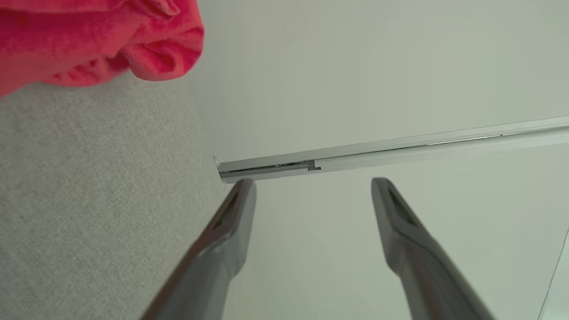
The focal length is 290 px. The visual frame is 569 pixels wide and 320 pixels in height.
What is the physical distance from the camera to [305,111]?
708 millimetres

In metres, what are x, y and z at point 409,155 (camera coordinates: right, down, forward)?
(0.323, -0.012, 0.730)

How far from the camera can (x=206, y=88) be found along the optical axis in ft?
2.313

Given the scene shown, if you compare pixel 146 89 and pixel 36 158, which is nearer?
pixel 36 158

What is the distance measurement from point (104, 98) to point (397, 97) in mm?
603

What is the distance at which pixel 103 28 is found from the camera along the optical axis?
0.142m

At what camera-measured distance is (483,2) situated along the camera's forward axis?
55.9 cm

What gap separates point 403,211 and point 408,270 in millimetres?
18

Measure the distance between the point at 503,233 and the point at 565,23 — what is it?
579mm

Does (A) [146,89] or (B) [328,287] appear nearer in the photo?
(A) [146,89]

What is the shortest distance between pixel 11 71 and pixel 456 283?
171 millimetres

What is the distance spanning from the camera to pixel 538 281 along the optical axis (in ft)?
2.852

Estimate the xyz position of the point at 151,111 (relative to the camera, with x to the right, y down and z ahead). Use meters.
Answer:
(-0.119, -0.044, 0.281)

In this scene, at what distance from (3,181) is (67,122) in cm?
5.2

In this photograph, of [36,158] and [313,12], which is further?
[313,12]

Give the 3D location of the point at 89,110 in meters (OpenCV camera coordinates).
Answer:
(-0.127, -0.032, 0.206)

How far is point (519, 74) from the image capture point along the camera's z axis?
61.1 cm

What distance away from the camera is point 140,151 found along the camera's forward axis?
250mm

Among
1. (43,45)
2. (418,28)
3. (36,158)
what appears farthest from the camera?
(418,28)

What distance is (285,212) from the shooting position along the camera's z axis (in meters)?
0.847

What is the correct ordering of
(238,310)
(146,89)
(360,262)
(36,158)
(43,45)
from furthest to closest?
1. (360,262)
2. (238,310)
3. (146,89)
4. (36,158)
5. (43,45)

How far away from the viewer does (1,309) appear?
0.442ft

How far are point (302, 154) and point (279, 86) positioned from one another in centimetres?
18.1
